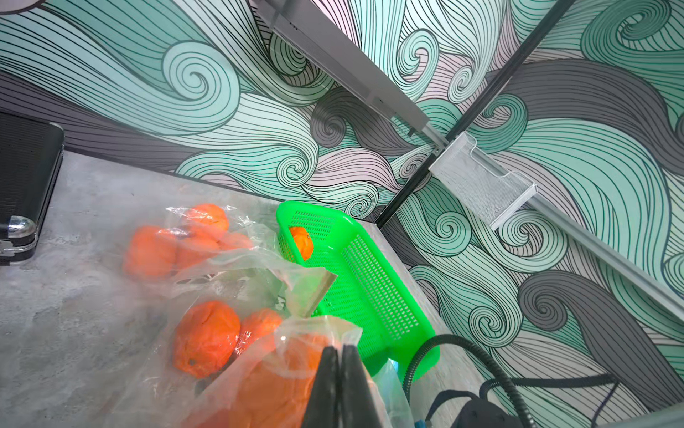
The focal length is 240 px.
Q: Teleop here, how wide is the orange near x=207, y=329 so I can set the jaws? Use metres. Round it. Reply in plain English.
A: Around 0.07 m, I'd say.
